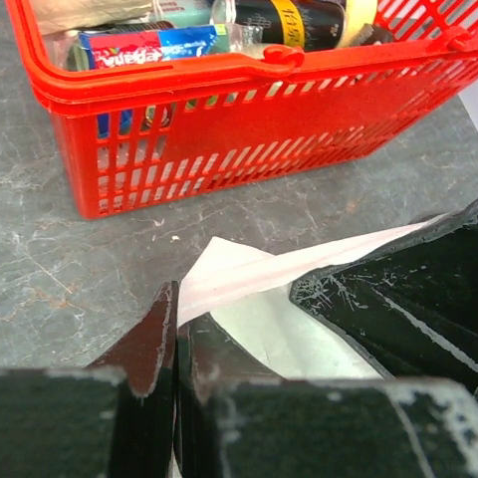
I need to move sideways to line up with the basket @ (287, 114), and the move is 87 millimeters to the right.
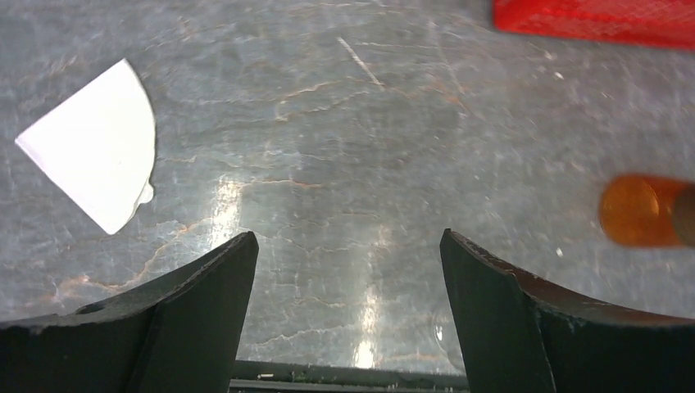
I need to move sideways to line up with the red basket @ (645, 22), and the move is 288 millimeters to the right.
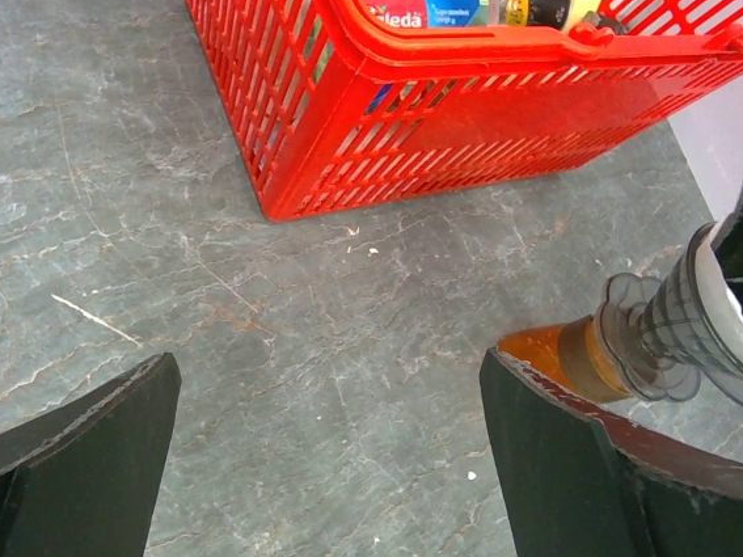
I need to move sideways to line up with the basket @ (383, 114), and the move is 29 millimeters to the right.
